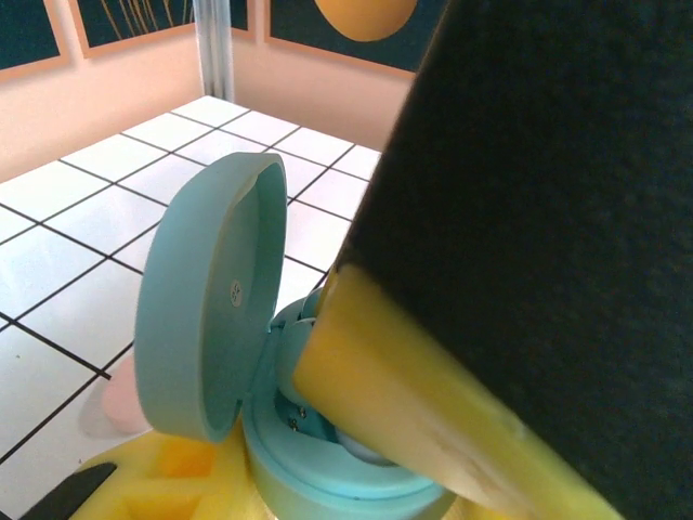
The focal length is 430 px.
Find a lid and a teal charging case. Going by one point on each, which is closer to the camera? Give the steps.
Lid: at (212, 271), depth ≈ 5.1 cm
Teal charging case: at (214, 354), depth ≈ 7.3 cm
Compare the depths: 5.1 < 7.3
Answer: lid
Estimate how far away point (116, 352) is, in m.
0.352
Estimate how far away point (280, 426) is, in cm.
6.4
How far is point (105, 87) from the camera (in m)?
0.598
